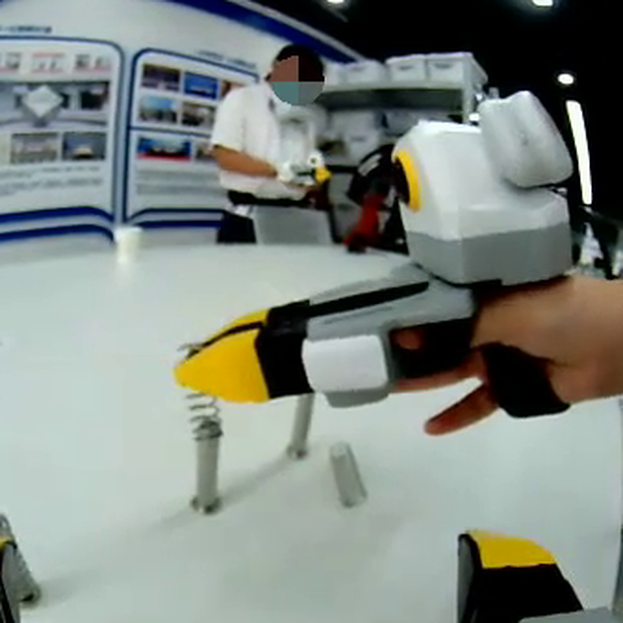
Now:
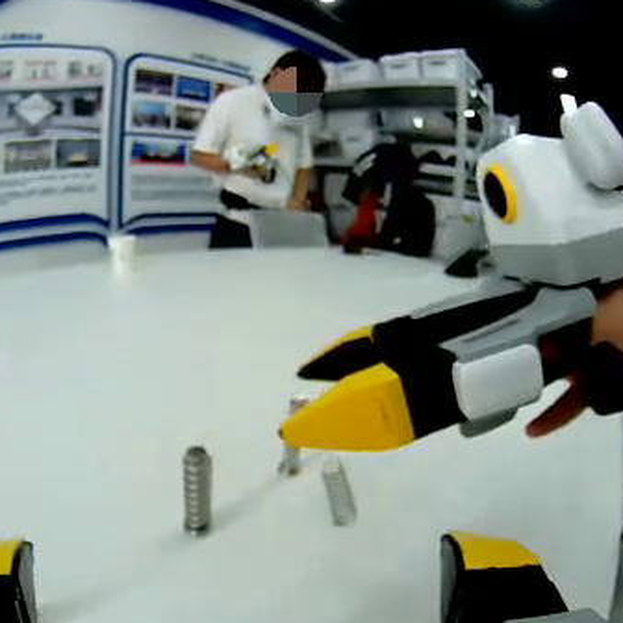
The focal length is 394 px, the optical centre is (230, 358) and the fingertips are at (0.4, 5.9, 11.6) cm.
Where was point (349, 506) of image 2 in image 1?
[359, 489]
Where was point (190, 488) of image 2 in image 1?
[200, 465]
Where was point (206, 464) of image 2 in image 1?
[216, 439]
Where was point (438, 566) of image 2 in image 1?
[455, 563]
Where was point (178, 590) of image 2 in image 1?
[184, 567]
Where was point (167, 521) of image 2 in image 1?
[172, 500]
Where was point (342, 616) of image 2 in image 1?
[350, 598]
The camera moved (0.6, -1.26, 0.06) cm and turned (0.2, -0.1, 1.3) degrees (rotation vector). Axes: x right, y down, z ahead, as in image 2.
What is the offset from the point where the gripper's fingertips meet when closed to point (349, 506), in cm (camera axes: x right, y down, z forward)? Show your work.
Match in image 1: (359, 489)
Lens distortion: too large to triangulate
Depth by eye ≈ 22.6 cm
Right of the camera ≈ 7.5 cm
Down from the camera ≈ 9.3 cm
Offset = (right, down, depth) - fingertips = (7.5, 9.3, 22.6) - (0.4, 5.9, 11.6) = (7.1, 3.4, 11.0) cm
Would closing now pinch that exact spot? no
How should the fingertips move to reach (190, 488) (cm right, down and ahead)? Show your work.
Match in image 1: (200, 465)
Lens distortion: too large to triangulate
Depth by eye ≈ 20.1 cm
Right of the camera ≈ -2.2 cm
Down from the camera ≈ 7.0 cm
Offset = (right, down, depth) - fingertips = (-2.2, 7.0, 20.1) - (0.4, 5.9, 11.6) = (-2.6, 1.1, 8.5) cm
Would closing now pinch that exact spot? no
